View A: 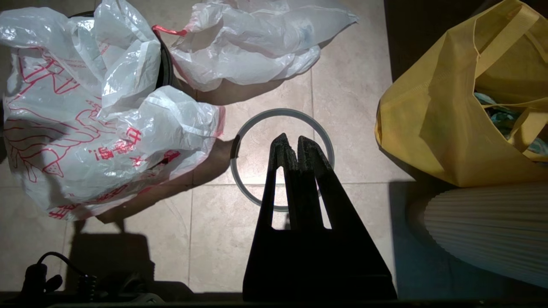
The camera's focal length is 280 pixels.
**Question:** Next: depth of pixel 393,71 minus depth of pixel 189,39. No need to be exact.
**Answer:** approx. 18 centimetres

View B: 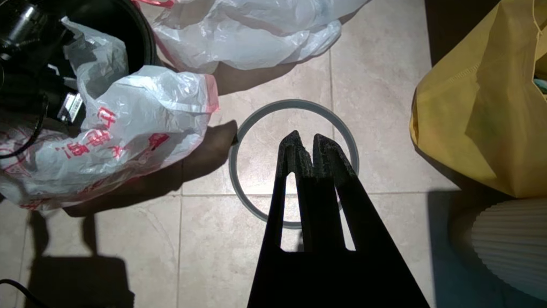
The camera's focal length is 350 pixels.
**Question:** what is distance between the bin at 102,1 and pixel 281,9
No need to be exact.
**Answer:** approx. 27 centimetres

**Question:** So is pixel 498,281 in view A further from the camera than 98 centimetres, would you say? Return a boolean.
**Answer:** false

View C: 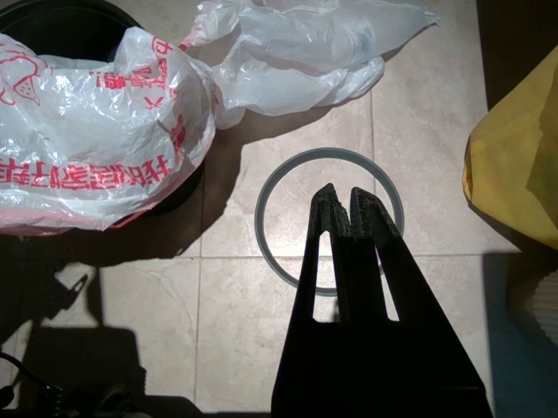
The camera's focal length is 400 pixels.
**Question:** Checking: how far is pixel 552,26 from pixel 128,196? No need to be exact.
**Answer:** approx. 75 centimetres

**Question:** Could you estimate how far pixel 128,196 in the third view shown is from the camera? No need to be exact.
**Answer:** approx. 38 centimetres

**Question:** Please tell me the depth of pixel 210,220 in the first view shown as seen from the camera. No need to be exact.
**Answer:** approx. 63 centimetres

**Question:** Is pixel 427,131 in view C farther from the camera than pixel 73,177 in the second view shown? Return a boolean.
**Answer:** true

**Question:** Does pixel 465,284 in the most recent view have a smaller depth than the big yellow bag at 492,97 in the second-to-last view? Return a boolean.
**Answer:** false

